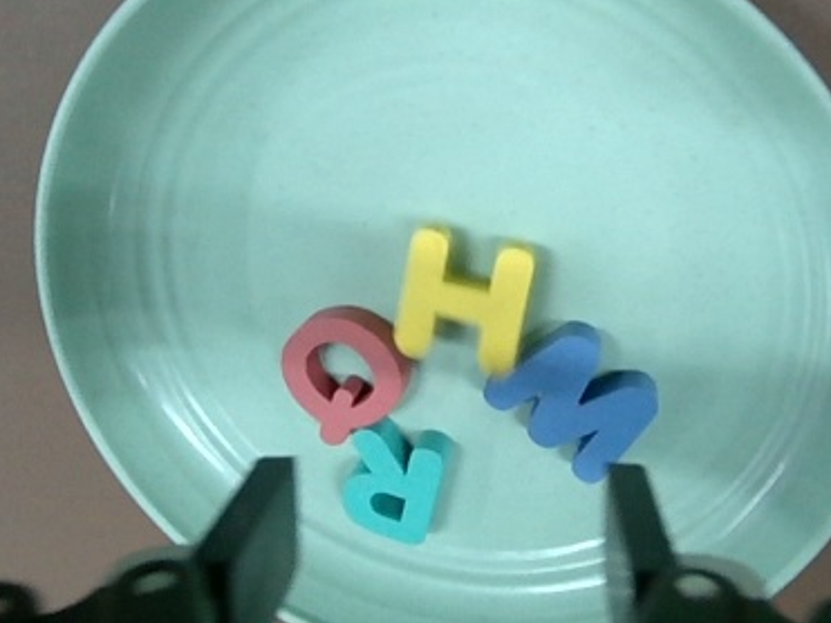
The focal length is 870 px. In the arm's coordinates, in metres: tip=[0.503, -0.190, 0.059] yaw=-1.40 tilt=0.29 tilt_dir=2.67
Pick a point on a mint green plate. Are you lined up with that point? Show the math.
Mint green plate: pixel (375, 59)
Going straight down, the gripper lands at: (500, 386)
Error right in the image ≈ -0.030 m
Error up in the image ≈ 0.079 m
Image right, in the arm's axes = (cos(yaw), sin(yaw)) = (cos(-1.40), sin(-1.40)) = (0.170, -0.985)
Image up, in the arm's axes = (-sin(yaw), cos(yaw)) = (0.985, 0.170)
Move = error right · image right + error up · image up = -0.030 · (0.170, -0.985) + 0.079 · (0.985, 0.170) = (0.073, 0.043) m
New position = tip + move = (0.503, -0.190) + (0.073, 0.043) = (0.576, -0.147) m
Distance to move = √(0.073² + 0.043²) = 0.085 m
Lined up (within 0.02 m)? 0.085 ≥ 0.02, so no
